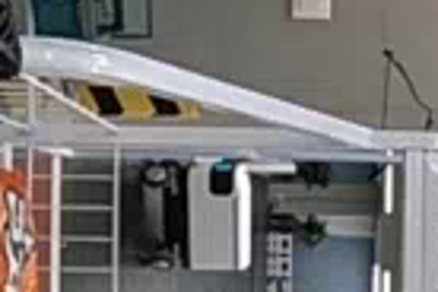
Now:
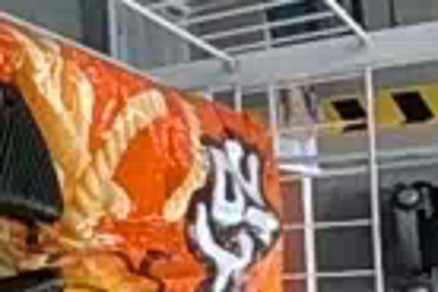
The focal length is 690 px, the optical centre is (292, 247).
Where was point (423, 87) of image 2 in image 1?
hidden
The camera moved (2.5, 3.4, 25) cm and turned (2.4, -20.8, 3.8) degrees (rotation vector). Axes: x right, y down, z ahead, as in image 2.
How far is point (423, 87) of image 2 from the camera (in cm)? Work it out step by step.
In image 1: hidden, so can't triangulate
Depth by eye ≈ 197.6 cm
